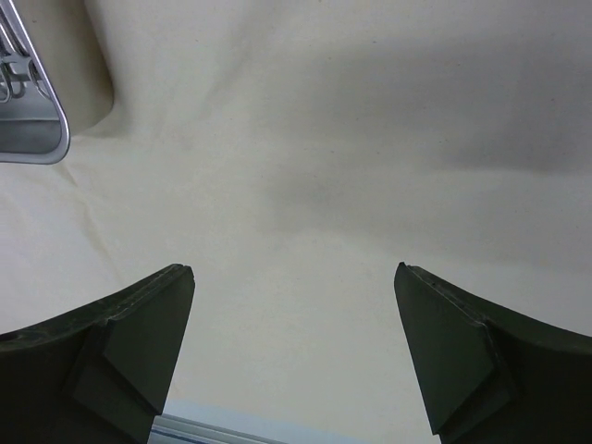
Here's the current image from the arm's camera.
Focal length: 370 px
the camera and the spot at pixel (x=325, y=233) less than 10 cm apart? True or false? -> false
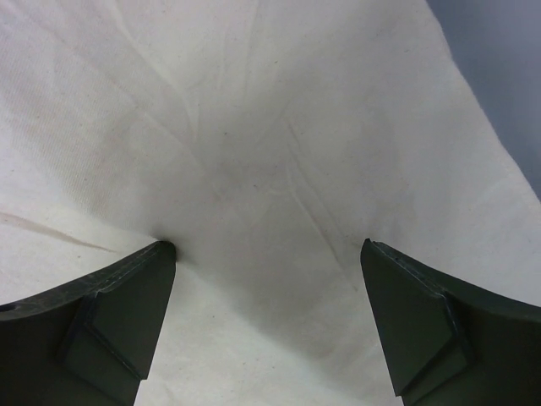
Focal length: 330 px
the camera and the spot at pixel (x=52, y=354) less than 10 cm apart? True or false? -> true
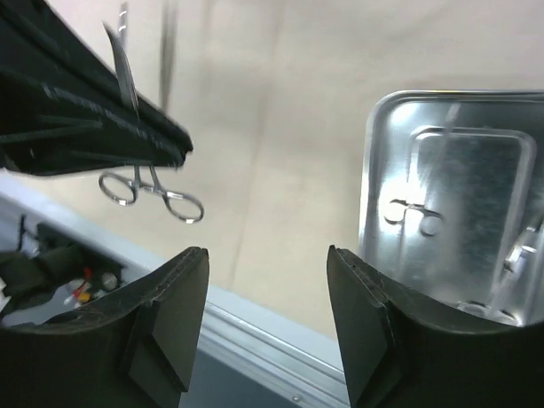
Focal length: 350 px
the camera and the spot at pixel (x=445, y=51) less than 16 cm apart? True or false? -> false
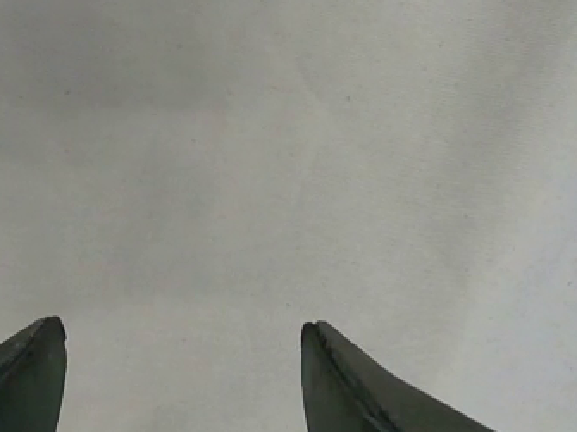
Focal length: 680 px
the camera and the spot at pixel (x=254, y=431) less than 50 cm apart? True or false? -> true
